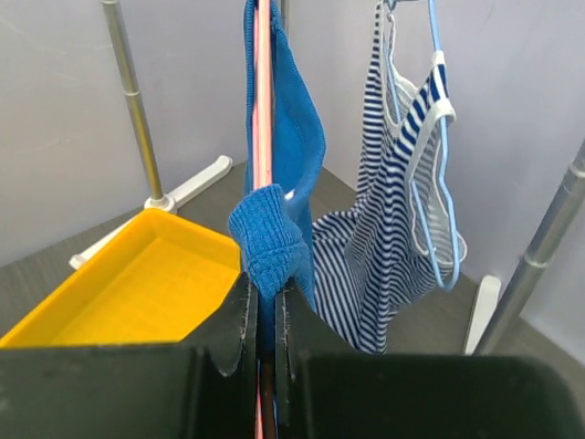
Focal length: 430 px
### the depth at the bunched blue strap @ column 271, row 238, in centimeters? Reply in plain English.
Measured from the camera, the bunched blue strap @ column 271, row 238 is 12.5 centimeters away.

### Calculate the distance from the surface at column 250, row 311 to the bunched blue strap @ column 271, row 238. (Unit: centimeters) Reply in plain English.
A string stretched from the surface at column 250, row 311 to the bunched blue strap @ column 271, row 238 would measure 2.6 centimeters.

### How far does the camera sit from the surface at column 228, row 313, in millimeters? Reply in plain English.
The surface at column 228, row 313 sits 102 millimeters from the camera.

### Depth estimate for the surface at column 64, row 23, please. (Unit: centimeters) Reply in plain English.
The range from the camera to the surface at column 64, row 23 is 60.2 centimeters.

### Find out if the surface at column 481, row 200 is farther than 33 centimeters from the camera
yes

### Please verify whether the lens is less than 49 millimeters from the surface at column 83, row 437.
yes

